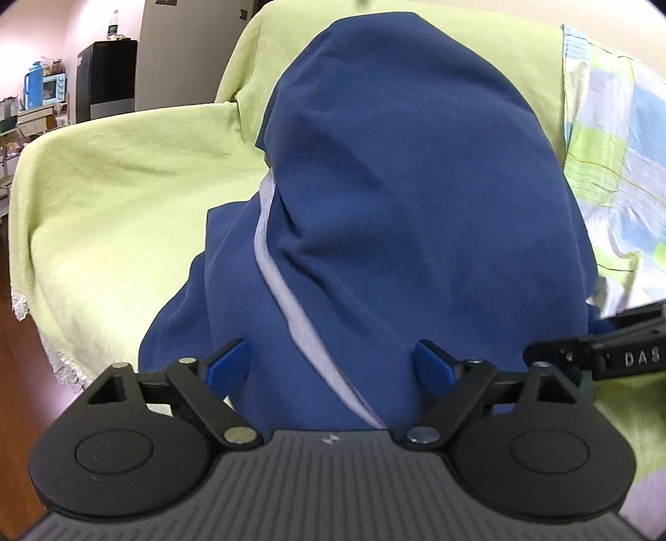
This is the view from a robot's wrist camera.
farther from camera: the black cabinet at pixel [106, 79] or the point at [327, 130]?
It would be the black cabinet at pixel [106, 79].
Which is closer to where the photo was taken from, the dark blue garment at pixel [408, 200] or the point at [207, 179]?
The dark blue garment at pixel [408, 200] sits closer.
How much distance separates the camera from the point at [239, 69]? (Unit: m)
I'd estimate 0.698 metres.
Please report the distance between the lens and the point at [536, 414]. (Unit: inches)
About 2.3 inches from the camera.
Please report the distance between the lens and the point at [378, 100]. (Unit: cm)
The point at [378, 100] sits about 19.3 centimetres away.
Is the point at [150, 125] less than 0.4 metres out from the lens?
no
